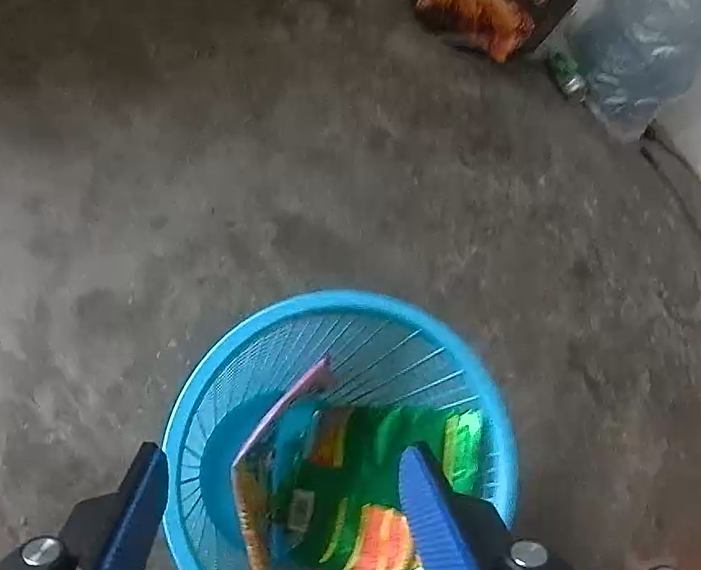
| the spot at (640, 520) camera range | 623 mm |
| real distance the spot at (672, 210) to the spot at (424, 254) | 714 mm |
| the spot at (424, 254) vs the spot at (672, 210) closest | the spot at (424, 254) |
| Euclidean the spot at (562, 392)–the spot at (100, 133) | 665 mm |
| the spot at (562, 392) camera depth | 631 mm |
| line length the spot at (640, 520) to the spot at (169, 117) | 867 mm |
